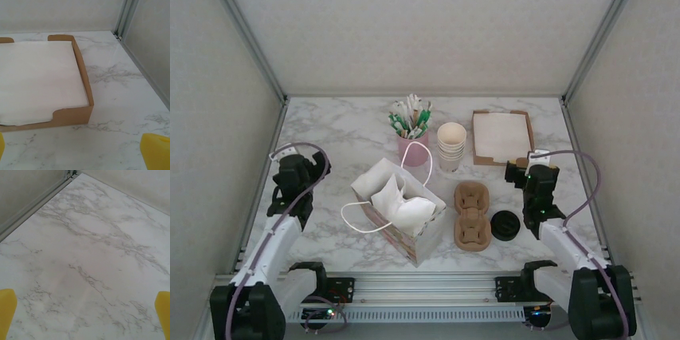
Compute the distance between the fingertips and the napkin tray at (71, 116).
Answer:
127mm
